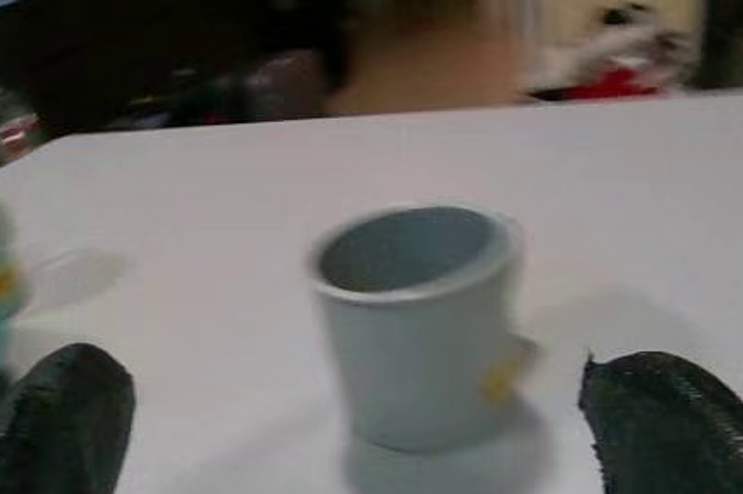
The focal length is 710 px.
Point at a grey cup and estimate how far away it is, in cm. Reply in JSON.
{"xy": [420, 320], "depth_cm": 25.3}
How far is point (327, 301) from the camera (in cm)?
26.6
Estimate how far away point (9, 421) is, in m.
0.07
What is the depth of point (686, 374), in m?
0.08
